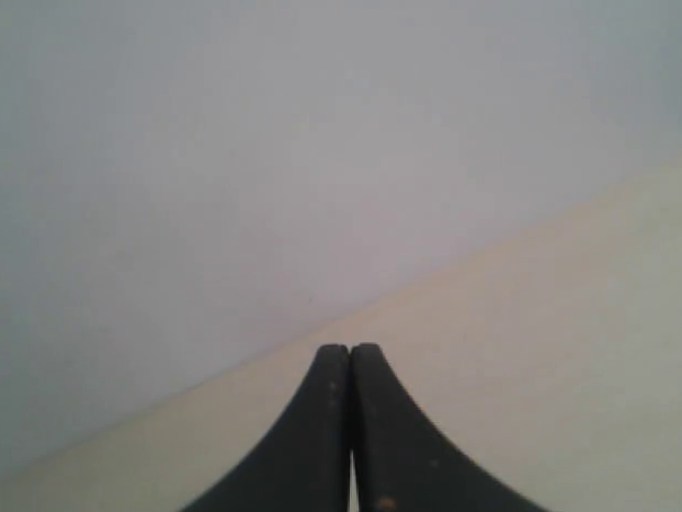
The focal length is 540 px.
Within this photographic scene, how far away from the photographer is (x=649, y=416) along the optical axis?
0.382 metres

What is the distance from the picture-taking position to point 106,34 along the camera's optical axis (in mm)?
498

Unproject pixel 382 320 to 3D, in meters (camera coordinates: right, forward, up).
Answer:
(0.047, 0.625, -0.074)

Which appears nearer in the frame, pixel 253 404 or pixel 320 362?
pixel 320 362

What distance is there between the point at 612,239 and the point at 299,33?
37.7 centimetres

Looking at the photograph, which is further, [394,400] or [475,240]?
[475,240]

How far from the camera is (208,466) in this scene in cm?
55.5

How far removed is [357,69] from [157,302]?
35.9 cm

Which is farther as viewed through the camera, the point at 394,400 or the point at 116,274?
the point at 116,274

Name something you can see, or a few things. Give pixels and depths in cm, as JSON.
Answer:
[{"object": "table", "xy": [564, 342], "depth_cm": 47.2}, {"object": "wall", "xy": [266, 123], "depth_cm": 56.8}]

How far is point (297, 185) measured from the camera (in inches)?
23.94

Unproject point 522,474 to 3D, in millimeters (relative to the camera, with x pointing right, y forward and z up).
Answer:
(128, 391, -154)

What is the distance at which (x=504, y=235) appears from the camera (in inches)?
25.75

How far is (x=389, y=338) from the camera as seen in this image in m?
0.590

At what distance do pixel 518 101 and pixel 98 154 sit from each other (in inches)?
17.72

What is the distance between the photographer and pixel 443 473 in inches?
2.79

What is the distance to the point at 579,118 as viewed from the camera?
606 mm

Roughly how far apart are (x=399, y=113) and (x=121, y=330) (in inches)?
16.53
